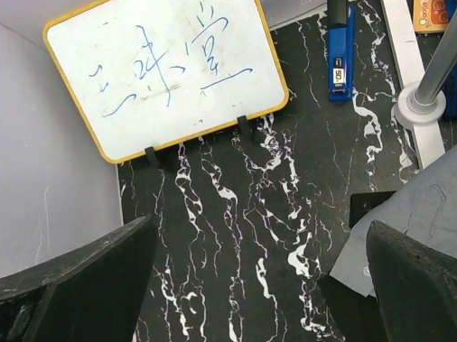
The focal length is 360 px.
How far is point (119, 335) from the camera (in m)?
0.113
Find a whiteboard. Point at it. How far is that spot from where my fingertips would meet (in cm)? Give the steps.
Where the fingertips would meet: pixel (259, 223), depth ≈ 14.9 cm
Whiteboard: pixel (164, 60), depth ≈ 47.9 cm
Ahead = object depth - fingertip depth = 47.9 - 14.9 = 33.0 cm
Right of the fingertips ≈ -13.2 cm
Down from the fingertips ≈ -17.9 cm
Straight-line distance = √(ahead² + right² + down²) = √(33.0² + (-13.2)² + (-17.9)²) = 39.8 cm
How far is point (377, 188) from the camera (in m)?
0.453
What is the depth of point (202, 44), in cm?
46.7
